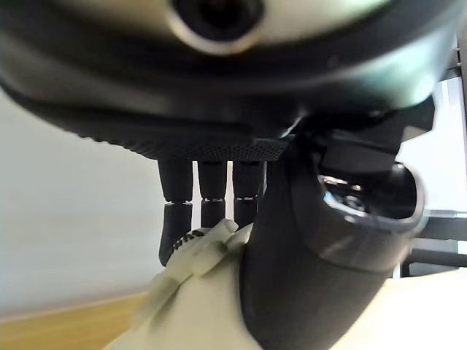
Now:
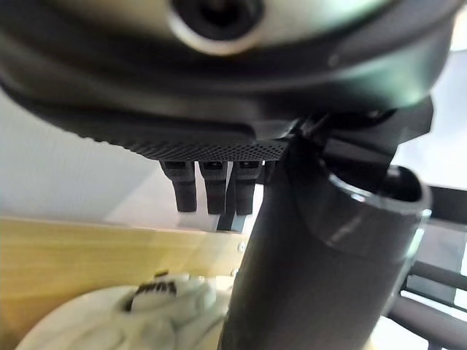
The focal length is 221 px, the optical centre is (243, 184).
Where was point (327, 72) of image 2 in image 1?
on the gripper
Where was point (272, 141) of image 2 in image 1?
on the gripper
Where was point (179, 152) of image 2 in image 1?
on the gripper
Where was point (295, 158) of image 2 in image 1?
on the gripper
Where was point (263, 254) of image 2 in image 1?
on the gripper
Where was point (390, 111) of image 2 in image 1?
on the gripper
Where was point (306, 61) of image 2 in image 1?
on the gripper
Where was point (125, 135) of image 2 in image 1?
on the gripper
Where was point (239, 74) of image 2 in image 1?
on the gripper
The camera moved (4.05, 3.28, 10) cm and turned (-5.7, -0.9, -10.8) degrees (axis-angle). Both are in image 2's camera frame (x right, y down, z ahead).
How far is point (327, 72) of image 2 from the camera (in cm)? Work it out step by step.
Same point in image 1: it moves with the camera, so can't triangulate
Estimated depth ≈ 4.5 cm
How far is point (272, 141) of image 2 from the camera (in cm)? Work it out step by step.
Same point in image 1: it moves with the camera, so can't triangulate
Estimated depth ≈ 7.8 cm
